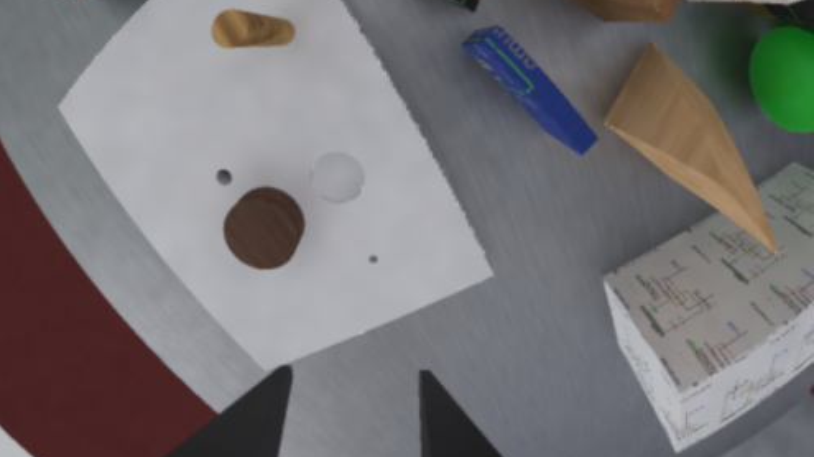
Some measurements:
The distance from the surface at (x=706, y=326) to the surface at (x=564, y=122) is 117 mm.
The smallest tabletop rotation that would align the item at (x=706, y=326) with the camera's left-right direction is 30°.
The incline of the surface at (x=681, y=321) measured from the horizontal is 90°.
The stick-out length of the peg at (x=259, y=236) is 15 mm.
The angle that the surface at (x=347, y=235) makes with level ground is 0°.
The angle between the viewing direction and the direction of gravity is 26°.
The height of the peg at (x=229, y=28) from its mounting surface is 53 mm.
